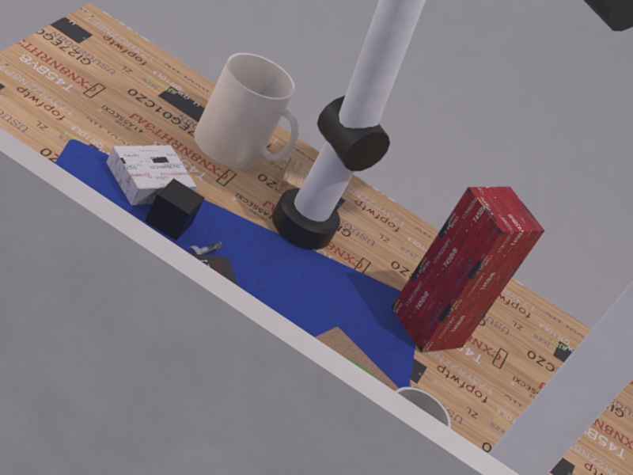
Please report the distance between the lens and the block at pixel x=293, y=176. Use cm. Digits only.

165

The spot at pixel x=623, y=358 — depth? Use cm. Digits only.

103

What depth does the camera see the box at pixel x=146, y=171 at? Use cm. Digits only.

152

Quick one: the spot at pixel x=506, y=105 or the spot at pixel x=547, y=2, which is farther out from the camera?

spot at pixel x=547, y=2

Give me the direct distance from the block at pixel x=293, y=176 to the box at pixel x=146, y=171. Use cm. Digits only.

21

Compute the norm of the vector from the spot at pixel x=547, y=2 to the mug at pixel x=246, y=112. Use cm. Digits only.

336

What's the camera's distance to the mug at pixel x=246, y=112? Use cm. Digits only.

159

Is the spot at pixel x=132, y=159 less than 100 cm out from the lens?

no

